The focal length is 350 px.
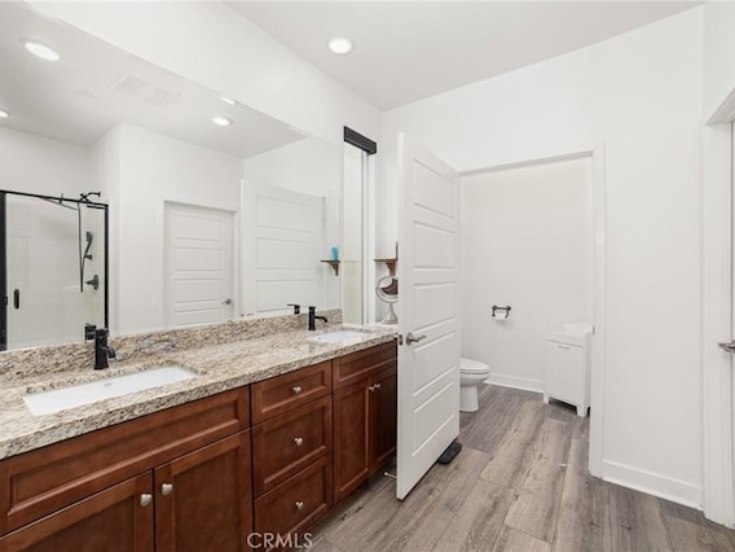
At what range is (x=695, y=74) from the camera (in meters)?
1.90

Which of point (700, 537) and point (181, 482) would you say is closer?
point (181, 482)

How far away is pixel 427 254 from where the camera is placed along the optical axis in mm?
2146

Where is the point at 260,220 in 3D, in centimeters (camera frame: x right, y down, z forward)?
(-67, -34, 217)

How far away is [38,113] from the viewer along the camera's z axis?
52.9 inches

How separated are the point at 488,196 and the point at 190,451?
148 inches

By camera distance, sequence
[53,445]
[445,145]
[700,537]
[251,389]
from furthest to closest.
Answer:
[445,145]
[700,537]
[251,389]
[53,445]

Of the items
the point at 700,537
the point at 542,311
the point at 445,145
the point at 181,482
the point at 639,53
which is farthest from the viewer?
the point at 542,311

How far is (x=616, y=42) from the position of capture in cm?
211

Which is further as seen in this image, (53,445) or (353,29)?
(353,29)

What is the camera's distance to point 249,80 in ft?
6.49

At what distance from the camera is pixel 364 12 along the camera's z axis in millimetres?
1918

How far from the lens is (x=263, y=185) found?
84.4 inches

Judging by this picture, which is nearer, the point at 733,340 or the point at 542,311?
the point at 733,340

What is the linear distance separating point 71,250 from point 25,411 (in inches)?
26.7

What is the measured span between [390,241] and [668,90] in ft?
6.42

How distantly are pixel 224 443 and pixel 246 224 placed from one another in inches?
48.4

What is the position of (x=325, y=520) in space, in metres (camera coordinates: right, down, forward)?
(-0.21, 1.24, 1.77)

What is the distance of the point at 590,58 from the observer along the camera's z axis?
219 centimetres

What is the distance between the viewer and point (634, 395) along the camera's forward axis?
2.07 metres

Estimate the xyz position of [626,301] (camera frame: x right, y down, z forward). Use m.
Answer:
(1.54, 0.15, 2.09)

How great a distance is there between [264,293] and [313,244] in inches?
21.3

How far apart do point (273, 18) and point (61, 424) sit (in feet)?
6.97
